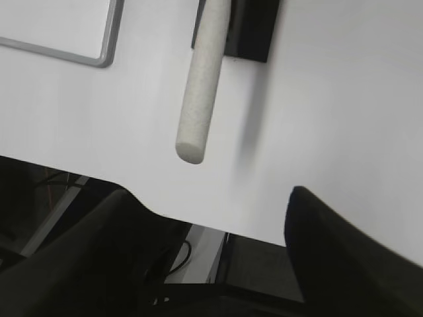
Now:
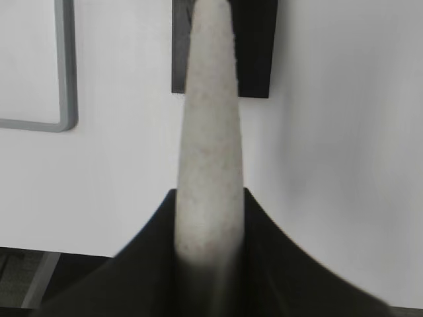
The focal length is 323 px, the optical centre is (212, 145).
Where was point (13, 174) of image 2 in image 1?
[51, 98]
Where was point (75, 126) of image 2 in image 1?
[110, 64]
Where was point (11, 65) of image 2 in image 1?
[72, 8]
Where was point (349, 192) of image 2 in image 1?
[322, 152]
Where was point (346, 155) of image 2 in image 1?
[323, 119]
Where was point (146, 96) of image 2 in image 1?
[170, 48]
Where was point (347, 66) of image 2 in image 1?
[330, 46]
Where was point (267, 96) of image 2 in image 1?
[265, 61]
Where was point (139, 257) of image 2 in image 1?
on the gripper
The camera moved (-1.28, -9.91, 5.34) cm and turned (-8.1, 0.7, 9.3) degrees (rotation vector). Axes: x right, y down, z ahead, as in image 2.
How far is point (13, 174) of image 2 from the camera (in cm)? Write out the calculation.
Match in image 1: (51, 98)
Lens distortion: small
Without the rotation = (51, 98) rotated by (8.1, -0.7, -9.3) degrees = (32, 78)
Shift in y = 78 - 174 = -96 px
Pixels from centre = 78 - 145 = -67 px
Depth = (focal length × move down - pixels from centre × move ahead) / shift = (323 × (-9.91) - (-67) × 5.34) / (-96) = (-3200.93 - (-357.78)) / (-96) = -2843.15 / (-96) = 29.6 cm
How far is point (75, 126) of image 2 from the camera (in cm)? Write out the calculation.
Match in image 1: (110, 64)
Lens distortion: small
Without the rotation = (110, 64) rotated by (8.1, -0.7, -9.3) degrees = (85, 32)
Shift in y = 32 - 126 = -94 px
Pixels from centre = 32 - 145 = -113 px
Depth = (focal length × move down - pixels from centre × move ahead) / shift = (323 × (-9.91) - (-113) × 5.34) / (-94) = (-3200.93 - (-603.42)) / (-94) = -2597.51 / (-94) = 27.6 cm
